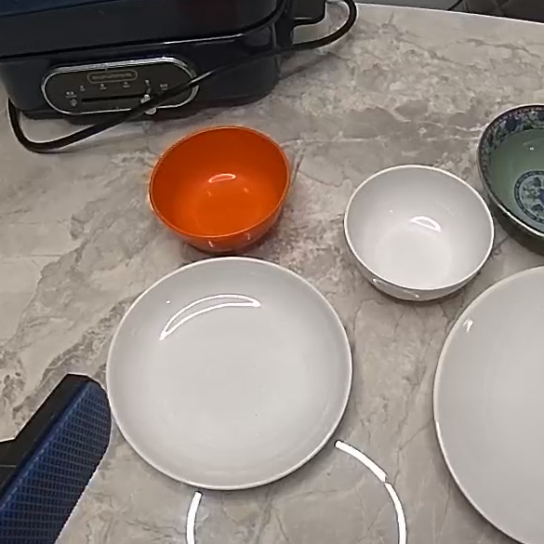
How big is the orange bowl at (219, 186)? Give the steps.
Actual size ~ 10.7 cm
Edges: (180, 238), (262, 133)
Apparent size = sqrt((262 - 180)**2 + (238 - 133)**2) = 133 px
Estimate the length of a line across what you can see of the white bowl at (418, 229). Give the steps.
Actual size ~ 10.7 cm
Edges: (360, 268), (478, 192)
Apparent size = sqrt((478 - 360)**2 + (268 - 192)**2) = 140 px
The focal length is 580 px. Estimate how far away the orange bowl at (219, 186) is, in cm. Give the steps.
Distance = focal length * actual size / apparent size = 580 * 10.7 / 133 = 46.7 cm
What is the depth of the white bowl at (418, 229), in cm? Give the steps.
Distance = focal length * actual size / apparent size = 580 * 10.7 / 140 = 44.3 cm
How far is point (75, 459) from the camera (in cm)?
9.4
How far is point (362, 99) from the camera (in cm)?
55.9
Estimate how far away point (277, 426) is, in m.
0.38
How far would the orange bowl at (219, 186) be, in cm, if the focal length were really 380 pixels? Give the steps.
Distance = focal length * actual size / apparent size = 380 * 10.7 / 133 = 30.6 cm
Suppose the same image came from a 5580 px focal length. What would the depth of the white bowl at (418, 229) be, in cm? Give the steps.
Distance = focal length * actual size / apparent size = 5580 * 10.7 / 140 = 426.5 cm
